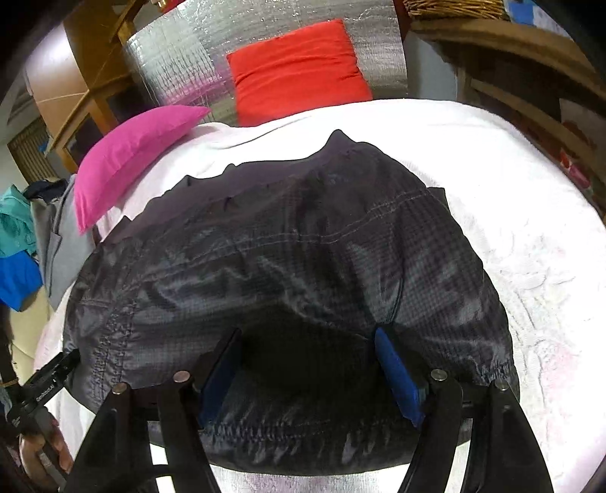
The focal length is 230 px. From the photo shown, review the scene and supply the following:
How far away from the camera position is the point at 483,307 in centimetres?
8.7

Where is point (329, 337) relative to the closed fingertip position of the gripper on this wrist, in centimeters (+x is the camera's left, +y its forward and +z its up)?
(-0.9, -2.2, 0.4)

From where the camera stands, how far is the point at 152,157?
15.50 inches

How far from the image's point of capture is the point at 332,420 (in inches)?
3.36

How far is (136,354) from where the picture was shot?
0.402 feet

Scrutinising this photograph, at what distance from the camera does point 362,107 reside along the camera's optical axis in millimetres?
418

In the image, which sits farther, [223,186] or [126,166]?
[126,166]

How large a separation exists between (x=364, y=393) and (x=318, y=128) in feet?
1.408

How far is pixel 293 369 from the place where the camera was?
0.101 meters

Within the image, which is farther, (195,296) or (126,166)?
(126,166)

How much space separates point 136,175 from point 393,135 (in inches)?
21.08

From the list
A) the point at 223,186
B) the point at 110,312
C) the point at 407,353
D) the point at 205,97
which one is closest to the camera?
the point at 407,353

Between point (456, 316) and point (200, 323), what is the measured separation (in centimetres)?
14.1

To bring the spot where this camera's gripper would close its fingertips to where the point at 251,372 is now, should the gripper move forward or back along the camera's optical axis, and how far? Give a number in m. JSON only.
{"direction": "back", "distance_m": 0.026}

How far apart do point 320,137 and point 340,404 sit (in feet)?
1.256

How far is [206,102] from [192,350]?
0.945 m

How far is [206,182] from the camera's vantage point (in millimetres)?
304

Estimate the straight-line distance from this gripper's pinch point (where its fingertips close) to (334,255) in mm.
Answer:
46

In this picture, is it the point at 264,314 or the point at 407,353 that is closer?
the point at 407,353

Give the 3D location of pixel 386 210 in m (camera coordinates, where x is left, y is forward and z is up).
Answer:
(-0.049, 0.135, 0.036)

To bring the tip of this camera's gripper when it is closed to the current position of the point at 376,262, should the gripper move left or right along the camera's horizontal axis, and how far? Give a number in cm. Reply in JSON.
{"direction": "right", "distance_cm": 3.5}

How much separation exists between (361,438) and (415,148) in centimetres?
32.5

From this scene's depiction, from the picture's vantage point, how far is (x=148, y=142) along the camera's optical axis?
1.150 ft

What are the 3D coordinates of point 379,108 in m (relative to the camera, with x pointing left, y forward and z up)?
(-0.155, 0.402, 0.347)

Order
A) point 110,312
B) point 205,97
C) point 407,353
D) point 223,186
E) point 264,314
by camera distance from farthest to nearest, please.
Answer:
point 205,97 > point 223,186 > point 110,312 > point 264,314 > point 407,353

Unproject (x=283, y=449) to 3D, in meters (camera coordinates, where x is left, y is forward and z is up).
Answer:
(0.011, 0.082, -0.082)

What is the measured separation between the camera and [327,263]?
0.419 feet
